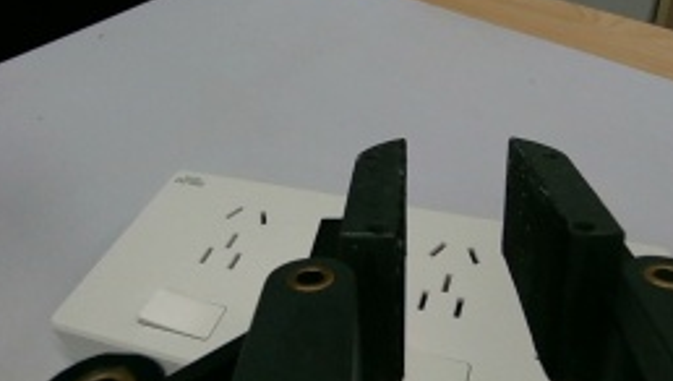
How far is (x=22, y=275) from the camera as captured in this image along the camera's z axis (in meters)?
0.275

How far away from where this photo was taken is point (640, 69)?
34.5 centimetres

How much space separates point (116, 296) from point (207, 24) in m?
0.271

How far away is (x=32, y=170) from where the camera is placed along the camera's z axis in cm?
33.3

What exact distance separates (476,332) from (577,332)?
111mm

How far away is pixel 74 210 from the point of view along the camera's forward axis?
0.303 meters

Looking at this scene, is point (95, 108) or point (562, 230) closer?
point (562, 230)

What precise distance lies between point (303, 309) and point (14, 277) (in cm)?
25.1

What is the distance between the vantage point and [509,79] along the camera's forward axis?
328 mm

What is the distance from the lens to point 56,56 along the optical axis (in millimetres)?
435

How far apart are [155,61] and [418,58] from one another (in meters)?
0.185

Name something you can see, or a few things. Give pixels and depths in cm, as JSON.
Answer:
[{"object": "strip", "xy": [228, 275], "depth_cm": 22.2}]

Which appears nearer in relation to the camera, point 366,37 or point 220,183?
point 220,183

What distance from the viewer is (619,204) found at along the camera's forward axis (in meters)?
0.245

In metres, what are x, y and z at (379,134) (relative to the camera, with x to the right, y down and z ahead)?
(0.024, -0.031, 0.310)

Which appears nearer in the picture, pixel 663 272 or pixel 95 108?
pixel 663 272

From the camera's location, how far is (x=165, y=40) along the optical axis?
428 millimetres

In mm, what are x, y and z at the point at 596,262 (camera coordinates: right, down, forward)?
(35, 10, 73)
